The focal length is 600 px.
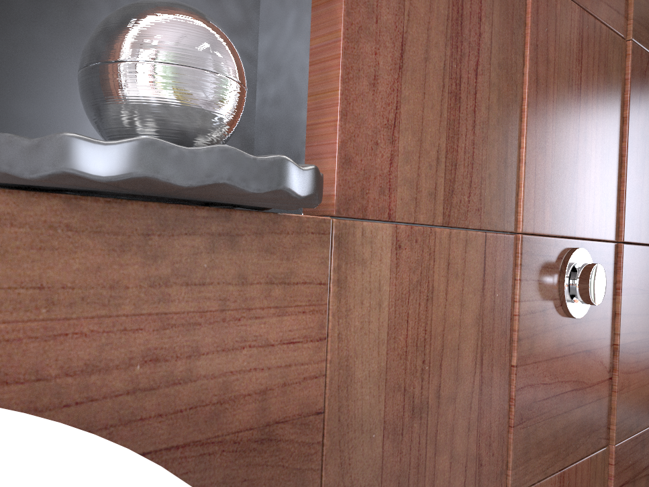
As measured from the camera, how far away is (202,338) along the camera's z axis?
0.41 metres

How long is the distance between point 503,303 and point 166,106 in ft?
1.64

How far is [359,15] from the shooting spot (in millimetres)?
516

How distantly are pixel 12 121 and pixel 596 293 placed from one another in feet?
2.35

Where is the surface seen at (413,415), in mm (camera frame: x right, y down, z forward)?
(87, 169, 586)

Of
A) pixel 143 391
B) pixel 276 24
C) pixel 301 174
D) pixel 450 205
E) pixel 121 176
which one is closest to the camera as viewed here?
pixel 121 176

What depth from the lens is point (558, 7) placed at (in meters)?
0.77

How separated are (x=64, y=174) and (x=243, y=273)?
0.18 meters

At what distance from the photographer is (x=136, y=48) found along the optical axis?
327 mm

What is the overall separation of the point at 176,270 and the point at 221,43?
15cm

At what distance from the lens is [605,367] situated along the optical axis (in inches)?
36.1

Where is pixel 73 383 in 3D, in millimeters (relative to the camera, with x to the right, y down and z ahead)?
(-149, 83, 351)

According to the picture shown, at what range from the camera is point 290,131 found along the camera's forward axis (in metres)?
0.55

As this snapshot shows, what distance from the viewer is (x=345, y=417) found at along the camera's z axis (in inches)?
20.4

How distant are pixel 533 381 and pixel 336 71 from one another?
0.48 m

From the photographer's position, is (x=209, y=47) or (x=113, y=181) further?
(x=209, y=47)

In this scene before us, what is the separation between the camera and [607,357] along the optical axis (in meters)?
0.92

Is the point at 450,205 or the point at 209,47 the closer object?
the point at 209,47

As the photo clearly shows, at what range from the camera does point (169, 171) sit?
28 centimetres

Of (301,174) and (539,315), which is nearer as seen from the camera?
(301,174)

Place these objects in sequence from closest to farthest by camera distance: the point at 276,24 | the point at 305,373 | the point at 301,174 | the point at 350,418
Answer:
1. the point at 301,174
2. the point at 305,373
3. the point at 350,418
4. the point at 276,24

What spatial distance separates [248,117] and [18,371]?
330mm

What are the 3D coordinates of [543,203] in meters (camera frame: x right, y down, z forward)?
(0.28, -0.05, 0.76)
